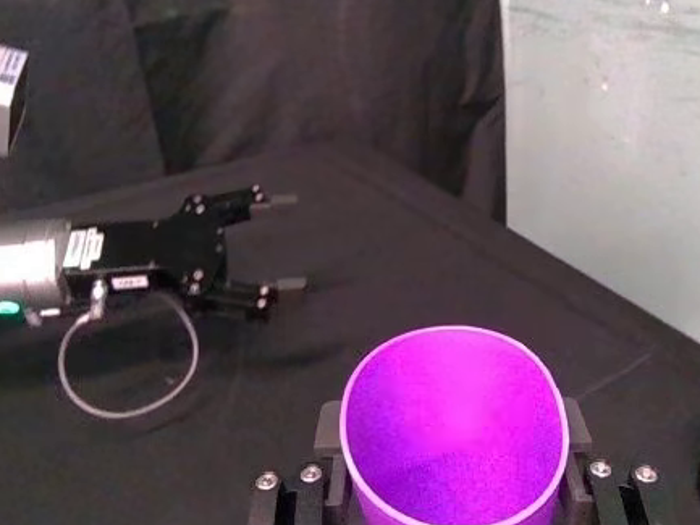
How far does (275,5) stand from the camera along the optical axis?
2.683 ft

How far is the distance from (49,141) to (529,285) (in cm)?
59.3

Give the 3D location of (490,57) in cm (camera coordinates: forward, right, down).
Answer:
(98.2, 22.4, -32.7)

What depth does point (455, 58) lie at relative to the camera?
0.95 meters

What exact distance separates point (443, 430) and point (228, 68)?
2.465 ft

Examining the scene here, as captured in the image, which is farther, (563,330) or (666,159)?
(666,159)

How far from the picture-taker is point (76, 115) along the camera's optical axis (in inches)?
30.98

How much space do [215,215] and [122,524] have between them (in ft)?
0.65

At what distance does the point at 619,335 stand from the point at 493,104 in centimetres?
63.0

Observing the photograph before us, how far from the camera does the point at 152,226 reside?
17.09 inches

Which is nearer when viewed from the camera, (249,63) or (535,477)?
(535,477)

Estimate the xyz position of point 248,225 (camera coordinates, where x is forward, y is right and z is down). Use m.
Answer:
(0.708, -0.110, -0.041)

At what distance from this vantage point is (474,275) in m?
0.58

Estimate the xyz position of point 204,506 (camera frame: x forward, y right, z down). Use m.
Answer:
(0.390, -0.084, 0.143)

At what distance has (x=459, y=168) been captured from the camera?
41.36 inches

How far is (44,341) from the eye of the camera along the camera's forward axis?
0.55 meters

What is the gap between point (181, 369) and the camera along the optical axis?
501 mm

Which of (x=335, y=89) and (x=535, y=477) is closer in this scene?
(x=535, y=477)

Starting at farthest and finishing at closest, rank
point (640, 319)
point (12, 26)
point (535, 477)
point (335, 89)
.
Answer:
point (335, 89), point (12, 26), point (640, 319), point (535, 477)

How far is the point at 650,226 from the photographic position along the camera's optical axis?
0.82m

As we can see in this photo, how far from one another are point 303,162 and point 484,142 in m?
0.35

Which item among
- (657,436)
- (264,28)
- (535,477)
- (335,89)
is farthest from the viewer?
(335,89)

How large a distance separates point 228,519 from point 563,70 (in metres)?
0.76
